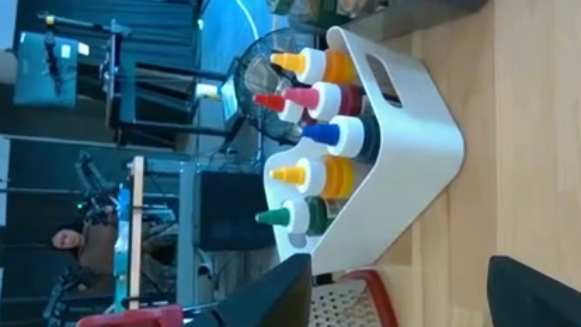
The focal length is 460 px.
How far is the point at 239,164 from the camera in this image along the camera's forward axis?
347.0 cm

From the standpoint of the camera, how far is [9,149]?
4.028 meters

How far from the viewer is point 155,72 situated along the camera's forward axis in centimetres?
357.3

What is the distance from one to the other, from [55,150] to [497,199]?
14.317ft

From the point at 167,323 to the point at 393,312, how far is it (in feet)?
0.620

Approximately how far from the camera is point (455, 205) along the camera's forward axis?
1.085 ft

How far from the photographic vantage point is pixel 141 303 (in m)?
2.852

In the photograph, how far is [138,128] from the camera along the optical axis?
3408 mm

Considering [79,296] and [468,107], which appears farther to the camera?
[79,296]

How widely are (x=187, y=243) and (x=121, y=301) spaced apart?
54.3 cm

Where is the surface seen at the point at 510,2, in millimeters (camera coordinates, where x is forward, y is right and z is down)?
(298, 149, -110)

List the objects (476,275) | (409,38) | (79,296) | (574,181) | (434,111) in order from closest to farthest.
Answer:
(574,181)
(476,275)
(434,111)
(409,38)
(79,296)

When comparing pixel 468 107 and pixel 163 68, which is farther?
pixel 163 68

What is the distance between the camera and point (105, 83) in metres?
3.272

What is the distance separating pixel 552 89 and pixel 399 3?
120 mm

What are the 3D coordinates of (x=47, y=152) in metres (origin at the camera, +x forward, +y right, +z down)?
(4.100, -1.998, -0.082)

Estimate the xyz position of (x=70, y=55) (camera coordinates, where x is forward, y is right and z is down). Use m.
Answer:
(3.180, -1.386, -0.684)

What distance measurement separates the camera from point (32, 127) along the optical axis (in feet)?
13.545

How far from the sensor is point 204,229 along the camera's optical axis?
282.2 centimetres

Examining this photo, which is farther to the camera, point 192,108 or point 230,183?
point 192,108

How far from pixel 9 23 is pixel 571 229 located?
202.93 inches

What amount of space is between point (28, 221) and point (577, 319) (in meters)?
4.262

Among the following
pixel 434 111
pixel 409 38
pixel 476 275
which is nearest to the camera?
pixel 476 275
